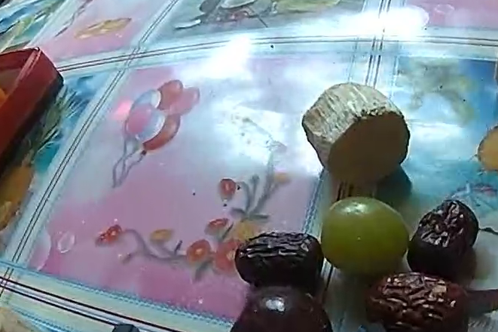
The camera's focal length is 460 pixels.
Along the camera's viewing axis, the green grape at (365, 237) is 13.1 cm out.
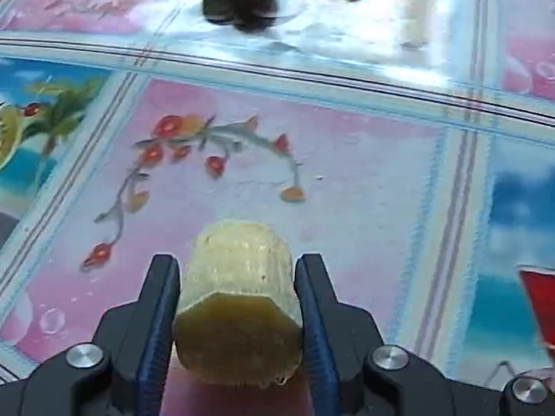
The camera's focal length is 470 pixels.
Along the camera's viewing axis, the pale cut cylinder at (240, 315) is 9.4 cm out.
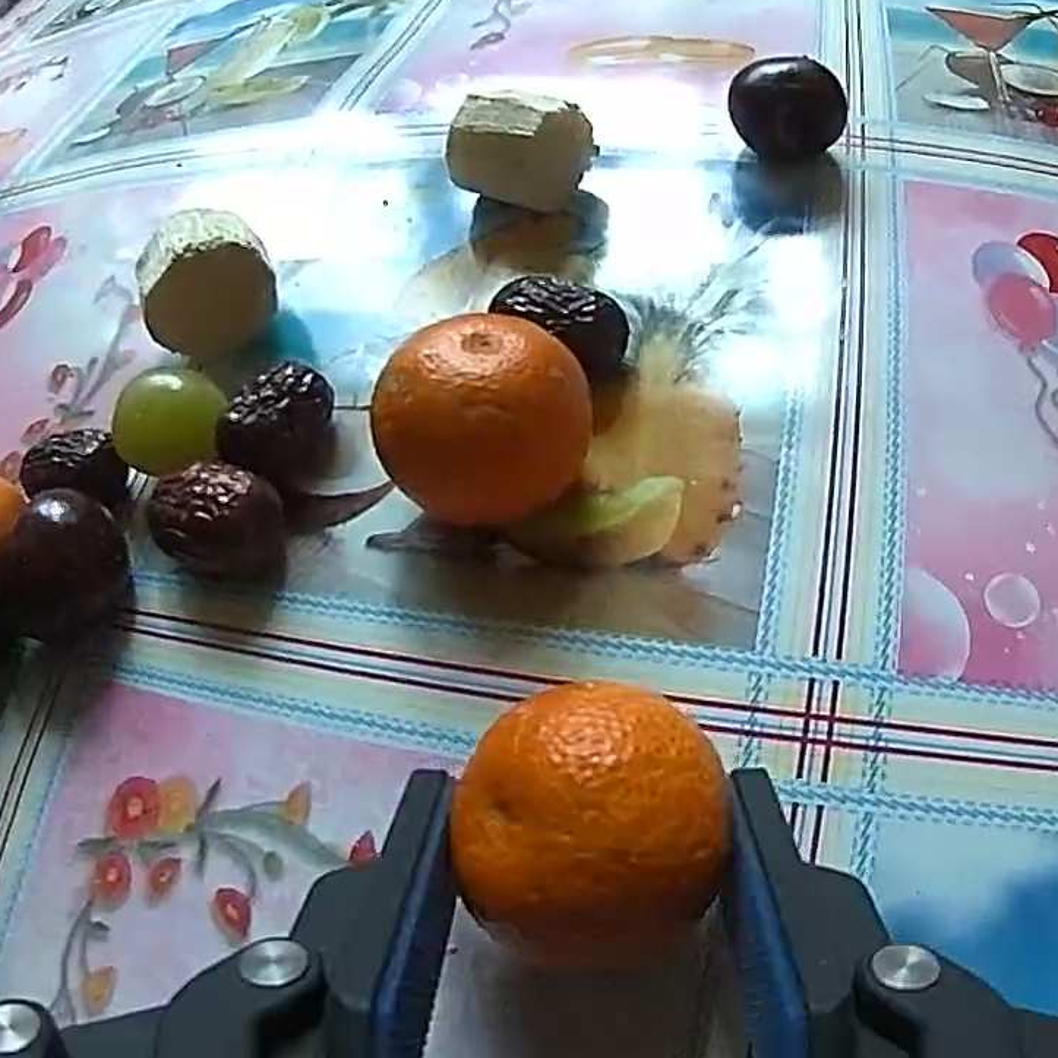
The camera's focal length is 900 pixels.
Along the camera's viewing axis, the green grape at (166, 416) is 16.6 cm out.
